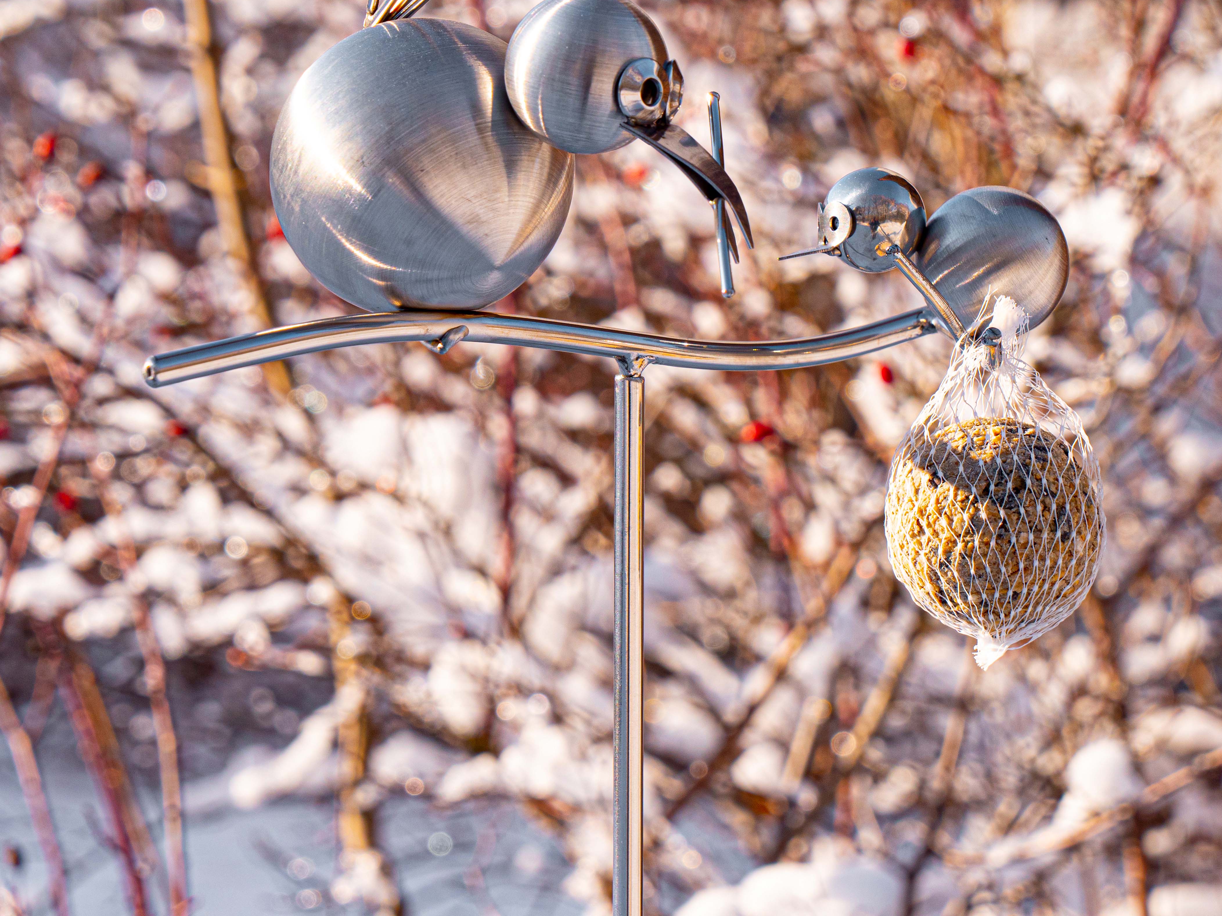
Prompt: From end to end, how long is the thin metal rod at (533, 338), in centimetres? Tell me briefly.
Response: About 22.0 centimeters.

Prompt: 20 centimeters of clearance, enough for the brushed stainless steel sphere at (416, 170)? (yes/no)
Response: Yes

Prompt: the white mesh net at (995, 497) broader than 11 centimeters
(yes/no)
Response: No

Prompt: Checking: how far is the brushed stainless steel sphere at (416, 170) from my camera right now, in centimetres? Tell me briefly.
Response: 33.8 centimeters from the camera.

